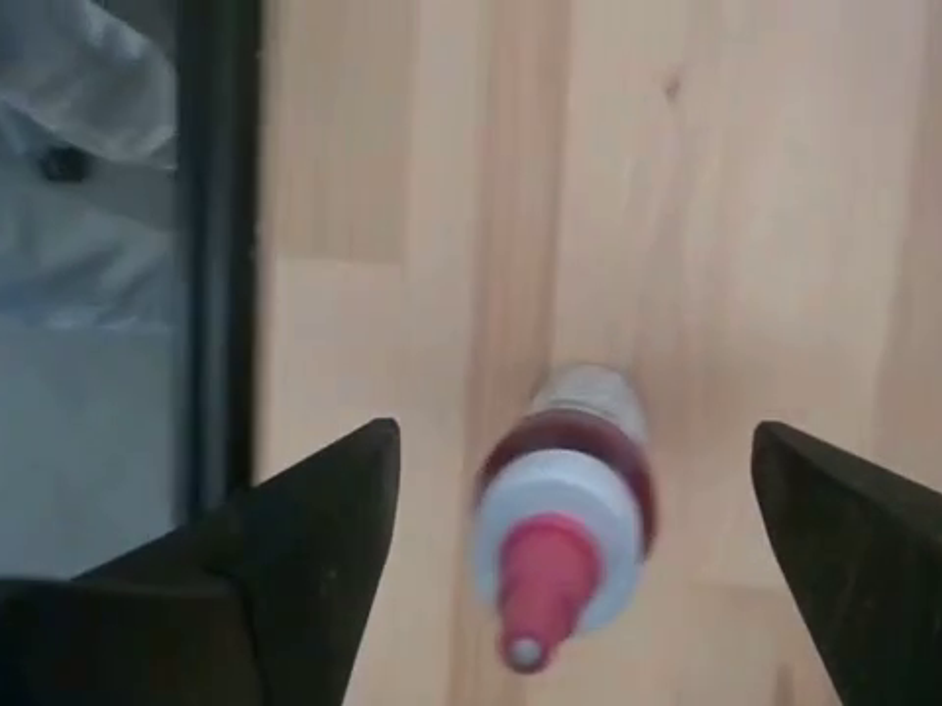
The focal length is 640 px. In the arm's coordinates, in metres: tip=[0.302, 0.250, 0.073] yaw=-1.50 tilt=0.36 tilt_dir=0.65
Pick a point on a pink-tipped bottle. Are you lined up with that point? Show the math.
Pink-tipped bottle: pixel (568, 510)
Going straight down, the gripper lands at: (585, 459)
Offset right in the image ~ -0.001 m
Offset up in the image ~ -0.005 m
Image right, in the arm's axes = (cos(yaw), sin(yaw)) = (cos(-1.50), sin(-1.50)) = (0.071, -0.997)
Image up, in the arm's axes = (-sin(yaw), cos(yaw)) = (0.997, 0.071)
Move = offset right * image right + offset up * image up = -0.001 * (0.071, -0.997) + (-0.005) * (0.997, 0.071) = (-0.005, 0.001) m
Goal = tip + move = (0.302, 0.250) + (-0.005, 0.001) = (0.297, 0.251) m
Distance to move = sqrt((-0.005)**2 + 0.001**2) = 0.005 m
Lined up (within 0.02 m)? 0.005 < 0.02, so yes
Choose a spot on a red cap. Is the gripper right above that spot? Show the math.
Red cap: pixel (550, 555)
Going straight down, the gripper lands at: (585, 459)
Offset right in the image ~ -0.003 m
Offset up in the image ~ -0.008 m
Image right, in the arm's axes = (cos(yaw), sin(yaw)) = (cos(-1.50), sin(-1.50)) = (0.071, -0.997)
Image up, in the arm's axes = (-sin(yaw), cos(yaw)) = (0.997, 0.071)
Move = offset right * image right + offset up * image up = -0.003 * (0.071, -0.997) + (-0.008) * (0.997, 0.071) = (-0.008, 0.002) m
Goal = tip + move = (0.302, 0.250) + (-0.008, 0.002) = (0.294, 0.252) m
Distance to move = sqrt((-0.008)**2 + 0.002**2) = 0.008 m
Lined up (within 0.02 m)? 0.008 < 0.02, so yes
